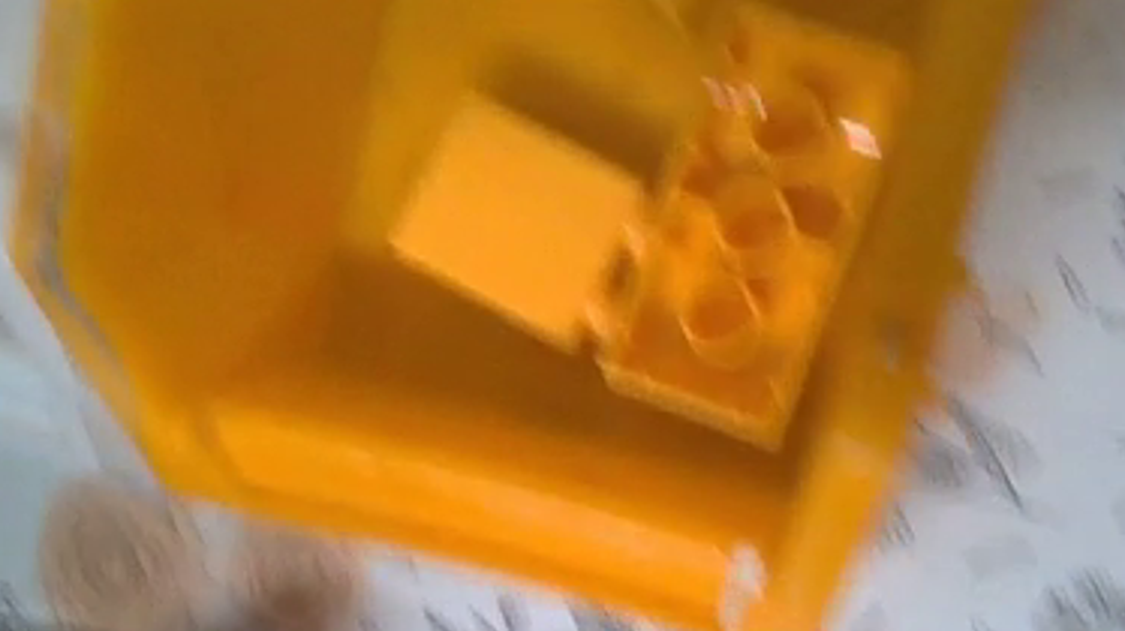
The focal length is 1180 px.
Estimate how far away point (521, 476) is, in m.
0.185
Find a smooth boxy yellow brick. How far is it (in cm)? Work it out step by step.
Position in the image: (518, 214)
Edge pixels: (427, 171), (610, 268)
Apparent span = √((610 − 427)² + (268 − 171)²) = 207 px
Actual span ≈ 3.7 cm
Distance from the camera = focal length × actual span ÷ apparent span = 1180 × 3.7 ÷ 207 = 21.1 cm
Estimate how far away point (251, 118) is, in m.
0.194
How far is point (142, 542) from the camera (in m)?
0.252
